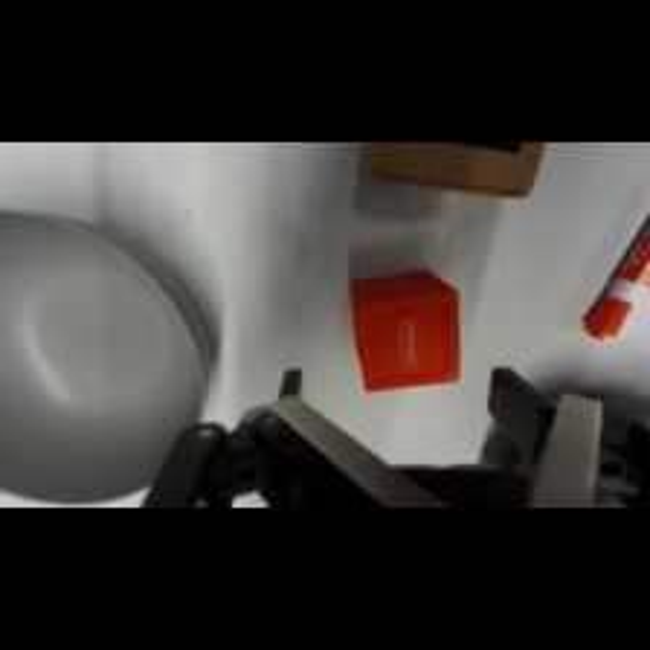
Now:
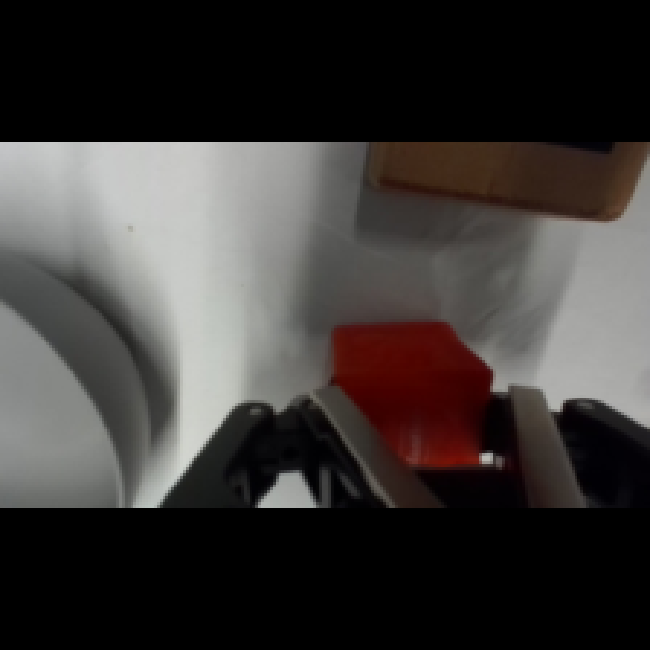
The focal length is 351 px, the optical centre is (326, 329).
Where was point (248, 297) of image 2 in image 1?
[276, 261]
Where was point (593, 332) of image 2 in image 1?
[524, 277]
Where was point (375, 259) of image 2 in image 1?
[369, 230]
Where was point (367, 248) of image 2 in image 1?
[363, 221]
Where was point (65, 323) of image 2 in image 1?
[162, 278]
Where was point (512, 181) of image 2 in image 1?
[458, 172]
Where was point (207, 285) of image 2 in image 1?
[246, 254]
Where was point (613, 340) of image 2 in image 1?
[538, 283]
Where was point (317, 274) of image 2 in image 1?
[328, 242]
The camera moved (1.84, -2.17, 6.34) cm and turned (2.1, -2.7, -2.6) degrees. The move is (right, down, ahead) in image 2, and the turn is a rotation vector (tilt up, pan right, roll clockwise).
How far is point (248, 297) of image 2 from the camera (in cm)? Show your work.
Match in image 1: (276, 261)
Lens distortion: small
Corrected for the turn = (276, 261) rotated by (-2.1, 2.7, 2.6) degrees = (296, 273)
Shift in x = 296 − 248 = 48 px
Pixels from centre = 296 − 326 = -30 px
Depth = (focal length × move right − pixels from centre × move ahead) ÷ shift = (351 × 1.84 − (-30) × 6.34) ÷ 48 = (645.84 − (-190.2)) ÷ 48 = 836.04 ÷ 48 = 17.4 cm
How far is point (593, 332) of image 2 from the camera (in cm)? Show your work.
Match in image 1: (524, 277)
Lens distortion: small
Corrected for the turn = (524, 277) rotated by (-2.1, 2.7, 2.6) degrees = (547, 298)
Shift in x = 547 − 593 = -46 px
Pixels from centre = 547 − 326 = 221 px
Depth = (focal length × move right − pixels from centre × move ahead) ÷ shift = (351 × 1.84 − 221 × 6.34) ÷ (-46) = (645.84 − 1401.14) ÷ (-46) = -755.3 ÷ (-46) = 16.4 cm
